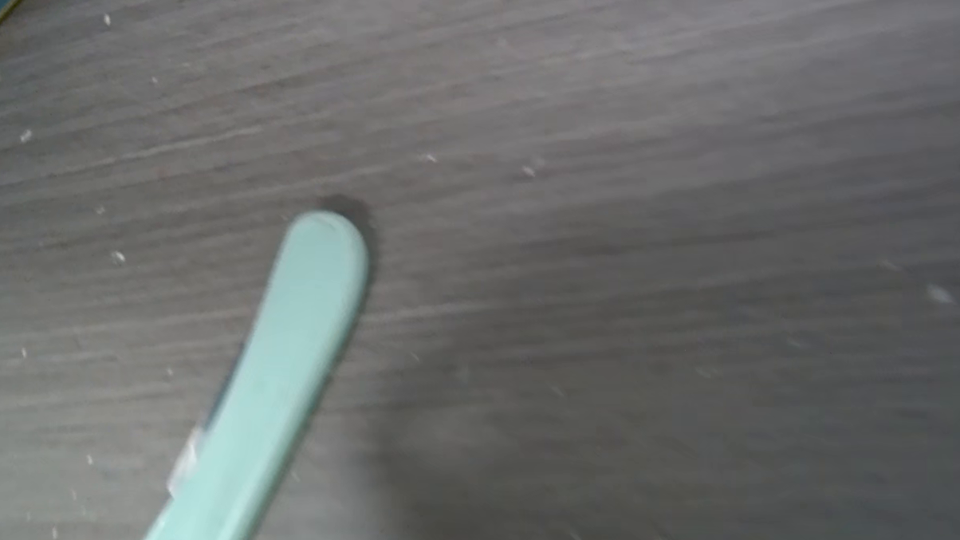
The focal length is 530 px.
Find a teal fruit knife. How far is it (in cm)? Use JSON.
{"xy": [232, 463], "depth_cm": 12.8}
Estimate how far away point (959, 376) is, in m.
0.100
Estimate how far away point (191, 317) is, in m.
0.143
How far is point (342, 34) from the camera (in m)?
0.142
